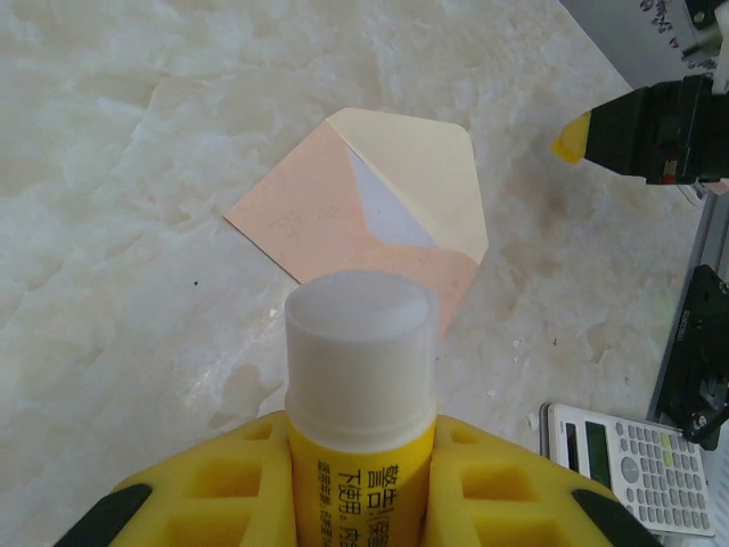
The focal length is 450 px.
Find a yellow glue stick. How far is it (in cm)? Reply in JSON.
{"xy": [360, 327], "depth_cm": 5.9}
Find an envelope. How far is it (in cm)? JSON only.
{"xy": [376, 193], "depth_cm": 32.6}
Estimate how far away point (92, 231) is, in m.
0.236
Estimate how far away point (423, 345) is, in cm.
6.3
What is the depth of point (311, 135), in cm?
31.7
